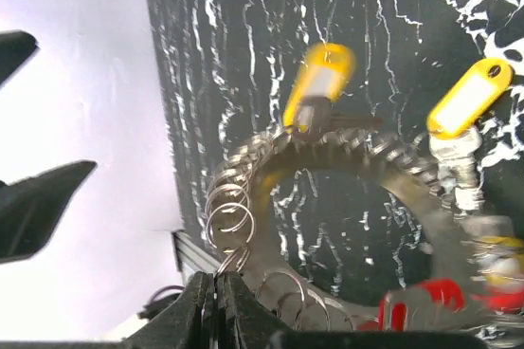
* **the yellow tag @ (486, 81) width (cm):** 2
* **the yellow tag @ (486, 81) range from camera (cm):** 20
